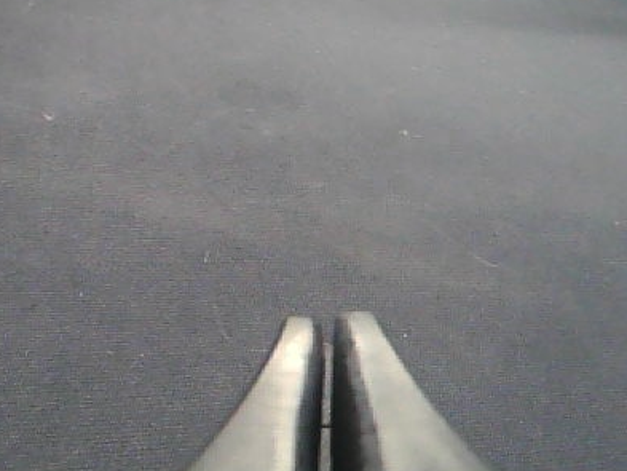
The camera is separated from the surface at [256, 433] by three inches.
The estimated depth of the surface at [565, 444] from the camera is seventeen inches.
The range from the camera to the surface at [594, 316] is twenty inches.
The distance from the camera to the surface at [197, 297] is eighteen inches.
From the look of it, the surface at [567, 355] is nineteen inches from the camera.
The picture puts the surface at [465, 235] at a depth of twenty-two inches.
